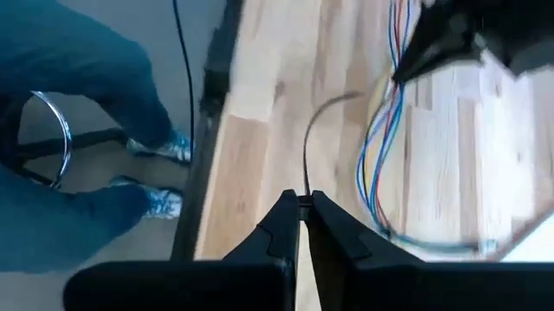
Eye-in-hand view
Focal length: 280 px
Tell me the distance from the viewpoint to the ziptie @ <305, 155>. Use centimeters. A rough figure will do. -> 32
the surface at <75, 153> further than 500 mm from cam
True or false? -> true
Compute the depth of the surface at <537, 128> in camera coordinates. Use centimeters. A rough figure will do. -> 43
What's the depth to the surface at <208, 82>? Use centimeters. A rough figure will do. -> 27
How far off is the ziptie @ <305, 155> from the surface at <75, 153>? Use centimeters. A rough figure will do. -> 106
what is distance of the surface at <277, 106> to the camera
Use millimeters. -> 320
